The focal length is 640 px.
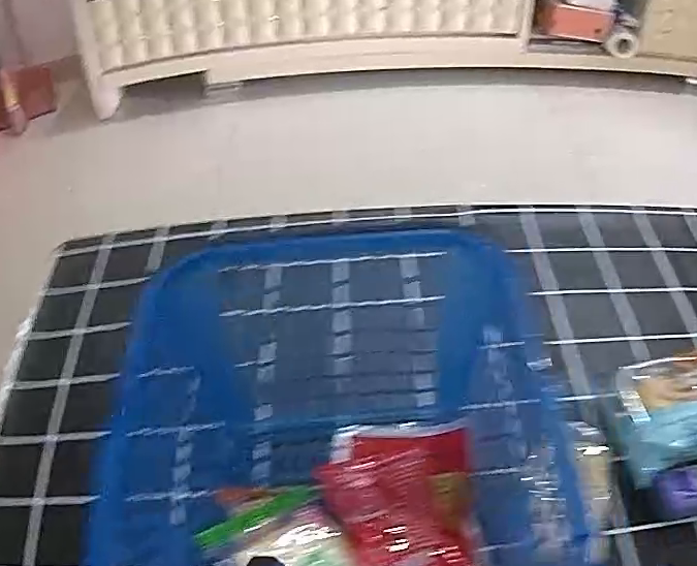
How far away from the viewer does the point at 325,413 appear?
366 millimetres

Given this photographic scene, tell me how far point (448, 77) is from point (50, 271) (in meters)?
1.277

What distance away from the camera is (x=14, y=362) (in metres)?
0.422

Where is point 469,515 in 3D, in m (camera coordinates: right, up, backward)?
(0.059, -0.115, -0.295)

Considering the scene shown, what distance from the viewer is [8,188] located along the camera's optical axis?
1.421 m

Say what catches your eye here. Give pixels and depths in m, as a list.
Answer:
- blue plastic basket (170, 366): 0.285 m
- red chip bag (403, 522): 0.296 m
- long white cabinet (356, 4): 1.423 m
- light blue bag (682, 407): 0.310 m

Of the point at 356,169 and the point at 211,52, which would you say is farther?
the point at 211,52

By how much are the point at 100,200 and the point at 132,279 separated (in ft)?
3.133

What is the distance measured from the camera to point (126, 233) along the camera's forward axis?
0.512 metres

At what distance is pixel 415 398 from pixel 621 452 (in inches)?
4.90

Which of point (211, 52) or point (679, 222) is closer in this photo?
point (679, 222)

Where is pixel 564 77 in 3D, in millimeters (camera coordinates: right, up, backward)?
(541, 560, -1549)

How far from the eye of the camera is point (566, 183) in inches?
48.61

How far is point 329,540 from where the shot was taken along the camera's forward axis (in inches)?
11.33

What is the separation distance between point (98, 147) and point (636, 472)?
1.485 m

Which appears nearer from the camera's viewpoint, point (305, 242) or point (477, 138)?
point (305, 242)

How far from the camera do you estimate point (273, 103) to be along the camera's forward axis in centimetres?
151.5

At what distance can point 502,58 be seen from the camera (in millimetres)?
1516
